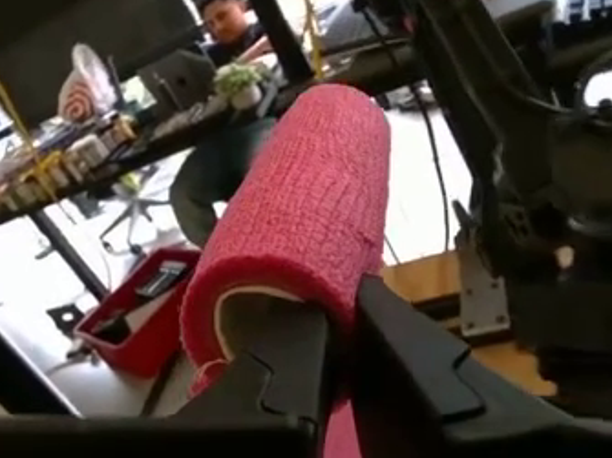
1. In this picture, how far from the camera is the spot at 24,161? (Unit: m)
2.42
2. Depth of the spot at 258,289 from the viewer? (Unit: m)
0.10
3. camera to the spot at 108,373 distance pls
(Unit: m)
2.56
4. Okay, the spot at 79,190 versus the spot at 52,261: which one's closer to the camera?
spot at 79,190
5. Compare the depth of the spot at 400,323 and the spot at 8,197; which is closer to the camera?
spot at 400,323
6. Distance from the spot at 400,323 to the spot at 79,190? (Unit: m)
2.31
